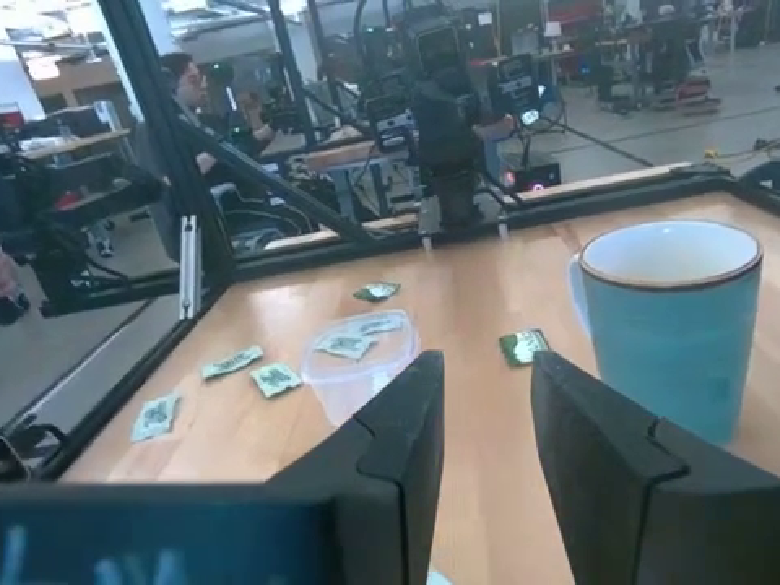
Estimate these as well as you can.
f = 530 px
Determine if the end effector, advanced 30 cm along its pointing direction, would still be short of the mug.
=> No.
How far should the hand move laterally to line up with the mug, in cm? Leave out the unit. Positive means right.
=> +10
